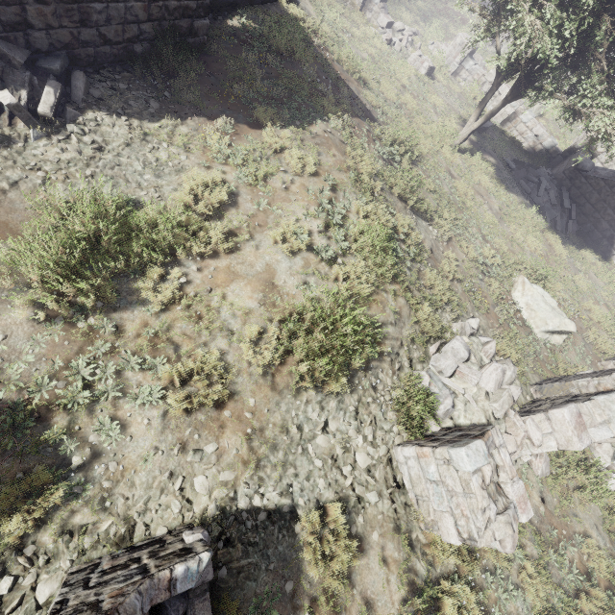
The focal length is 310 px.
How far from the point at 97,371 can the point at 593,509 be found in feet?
34.9

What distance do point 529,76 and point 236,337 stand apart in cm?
1461

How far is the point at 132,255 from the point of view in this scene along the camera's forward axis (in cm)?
514

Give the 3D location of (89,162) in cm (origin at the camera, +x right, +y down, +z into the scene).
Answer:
(-421, -279, 594)

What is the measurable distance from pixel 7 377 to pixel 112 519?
229cm

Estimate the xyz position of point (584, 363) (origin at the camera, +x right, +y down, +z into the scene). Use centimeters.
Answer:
(936, 190, 1038)

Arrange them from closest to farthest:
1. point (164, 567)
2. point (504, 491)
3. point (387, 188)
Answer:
point (164, 567) < point (504, 491) < point (387, 188)

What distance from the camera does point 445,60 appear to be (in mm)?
20328

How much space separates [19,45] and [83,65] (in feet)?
4.19

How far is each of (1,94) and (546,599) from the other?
12842 mm

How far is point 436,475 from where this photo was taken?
470cm

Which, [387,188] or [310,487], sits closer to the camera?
[310,487]

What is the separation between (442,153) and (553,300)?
771cm

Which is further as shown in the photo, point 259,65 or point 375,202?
point 259,65

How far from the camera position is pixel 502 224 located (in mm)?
13055

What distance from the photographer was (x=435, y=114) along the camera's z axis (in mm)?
15727

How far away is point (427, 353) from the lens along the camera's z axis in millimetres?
6625

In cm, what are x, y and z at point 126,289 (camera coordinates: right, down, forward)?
(-303, -30, 514)

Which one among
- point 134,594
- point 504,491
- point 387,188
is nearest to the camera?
point 134,594

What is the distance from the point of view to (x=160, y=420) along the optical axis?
14.5 ft

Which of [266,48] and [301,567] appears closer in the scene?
[301,567]

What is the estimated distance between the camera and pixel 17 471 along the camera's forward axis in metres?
3.62

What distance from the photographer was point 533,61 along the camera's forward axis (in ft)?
38.6
